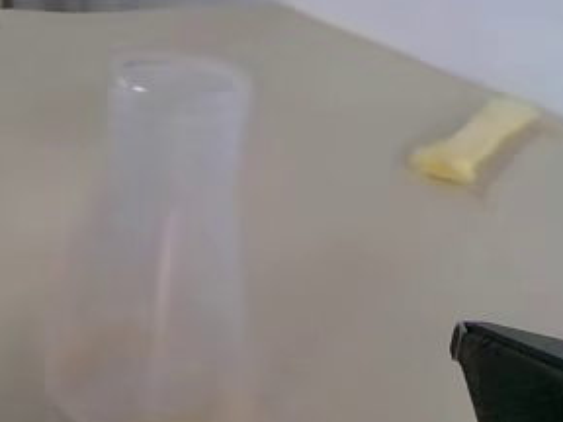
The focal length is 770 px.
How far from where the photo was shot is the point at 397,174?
0.559 metres

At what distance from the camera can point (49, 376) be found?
0.287 meters

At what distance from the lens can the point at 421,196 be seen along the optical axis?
535 mm

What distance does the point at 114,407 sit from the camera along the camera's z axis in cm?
28.1

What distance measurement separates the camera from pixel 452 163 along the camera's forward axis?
56.9cm

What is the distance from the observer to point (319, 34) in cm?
92.1
